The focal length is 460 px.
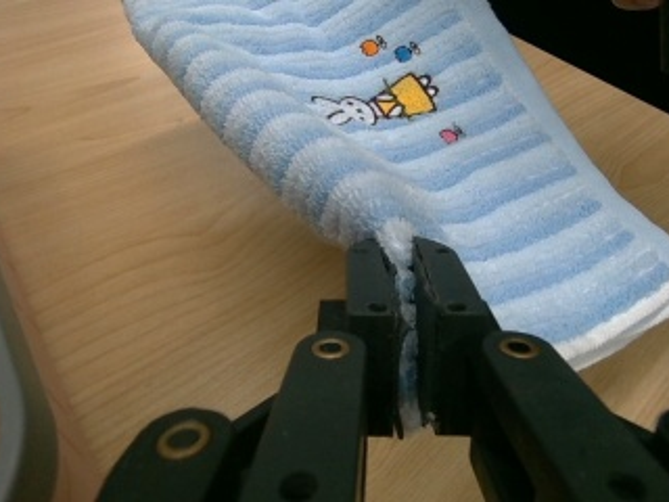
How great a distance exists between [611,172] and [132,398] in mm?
301

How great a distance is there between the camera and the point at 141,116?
0.297 metres

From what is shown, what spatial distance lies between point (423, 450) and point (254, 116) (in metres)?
0.136

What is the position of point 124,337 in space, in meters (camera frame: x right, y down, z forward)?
(-0.090, 0.037, 0.197)

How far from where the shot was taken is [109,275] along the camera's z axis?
0.217 metres

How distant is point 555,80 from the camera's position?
14.25 inches

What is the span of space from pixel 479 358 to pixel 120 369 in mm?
163

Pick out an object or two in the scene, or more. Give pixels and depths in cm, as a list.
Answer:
- cloth [408,134]: 19.1 cm

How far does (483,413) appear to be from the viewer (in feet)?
0.242

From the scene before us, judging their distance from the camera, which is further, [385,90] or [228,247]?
[228,247]

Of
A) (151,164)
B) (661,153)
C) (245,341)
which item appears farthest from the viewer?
(661,153)

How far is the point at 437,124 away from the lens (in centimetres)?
19.3

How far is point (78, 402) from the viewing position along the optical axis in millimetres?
178

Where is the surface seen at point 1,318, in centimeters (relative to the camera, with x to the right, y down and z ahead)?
(-7.2, 1.5, 10.0)

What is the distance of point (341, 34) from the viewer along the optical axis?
0.720 feet

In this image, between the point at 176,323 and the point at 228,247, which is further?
the point at 228,247

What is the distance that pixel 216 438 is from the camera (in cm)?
5.6

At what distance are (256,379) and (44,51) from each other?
31.3 cm
